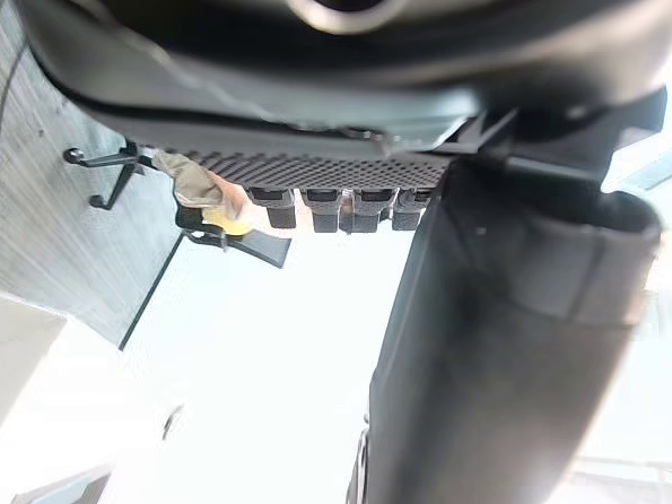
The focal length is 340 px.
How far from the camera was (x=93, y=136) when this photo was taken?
145.9 cm

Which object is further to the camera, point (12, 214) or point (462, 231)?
point (12, 214)

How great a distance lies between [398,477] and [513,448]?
0.024 meters

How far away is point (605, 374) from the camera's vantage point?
0.046m

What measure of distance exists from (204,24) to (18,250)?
1663mm

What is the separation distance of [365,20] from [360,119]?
14 millimetres

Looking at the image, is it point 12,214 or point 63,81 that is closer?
point 63,81

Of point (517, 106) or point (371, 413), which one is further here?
point (371, 413)

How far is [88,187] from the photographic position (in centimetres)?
150.6

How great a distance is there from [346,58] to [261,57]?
0.034 ft

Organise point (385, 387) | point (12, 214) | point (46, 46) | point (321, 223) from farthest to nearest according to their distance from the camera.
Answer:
point (12, 214)
point (321, 223)
point (385, 387)
point (46, 46)

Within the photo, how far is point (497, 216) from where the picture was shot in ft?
0.157

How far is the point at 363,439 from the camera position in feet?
0.274

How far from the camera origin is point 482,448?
0.055 metres

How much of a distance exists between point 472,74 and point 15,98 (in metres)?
1.525

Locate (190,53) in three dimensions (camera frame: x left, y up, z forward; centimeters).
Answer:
(1.8, 2.4, 4.3)

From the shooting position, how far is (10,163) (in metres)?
1.140

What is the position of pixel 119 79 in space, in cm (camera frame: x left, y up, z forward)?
(2.9, 2.3, 4.8)

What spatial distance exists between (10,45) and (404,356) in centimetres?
148.9

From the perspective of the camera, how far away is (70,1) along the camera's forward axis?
0.133 ft

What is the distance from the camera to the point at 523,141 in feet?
0.162

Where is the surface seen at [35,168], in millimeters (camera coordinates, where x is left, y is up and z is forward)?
(1058, 291, 1240)

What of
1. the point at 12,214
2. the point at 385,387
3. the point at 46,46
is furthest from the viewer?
the point at 12,214
